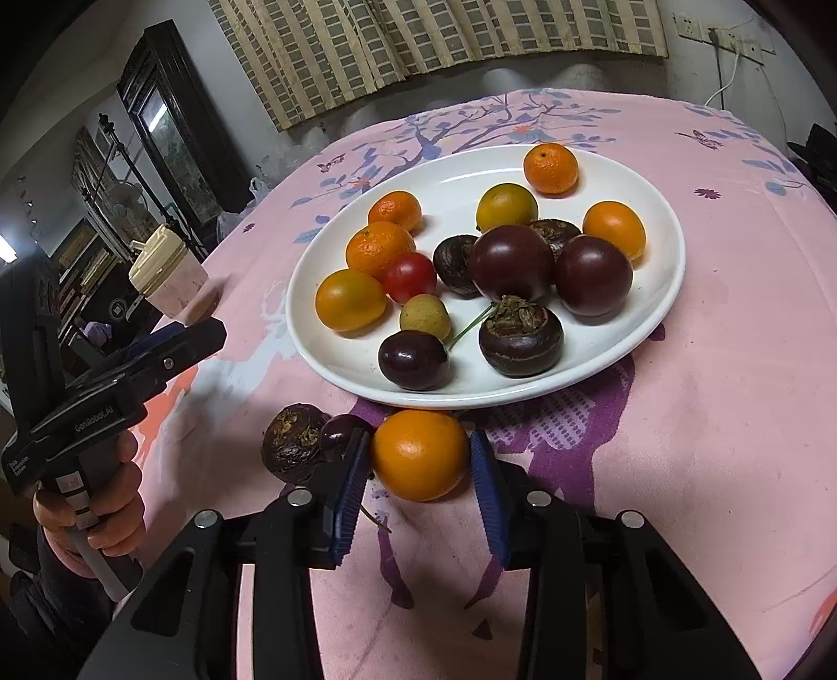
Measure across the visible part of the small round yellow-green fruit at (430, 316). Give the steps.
Physical span ≈ 2.5 cm
Opposite edges: (402, 308), (451, 322)
Apparent span = √((451 − 402)² + (322 − 308)²) = 51 px
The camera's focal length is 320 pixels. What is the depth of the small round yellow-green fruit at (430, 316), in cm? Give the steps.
Distance = focal length × physical span / apparent span = 320 × 2.5 / 51 = 15.7 cm
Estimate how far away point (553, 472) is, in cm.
11.7
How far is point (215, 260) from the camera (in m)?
0.430
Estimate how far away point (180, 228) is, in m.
1.563
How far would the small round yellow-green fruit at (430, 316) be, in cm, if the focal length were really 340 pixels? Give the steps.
Distance = focal length × physical span / apparent span = 340 × 2.5 / 51 = 16.7 cm
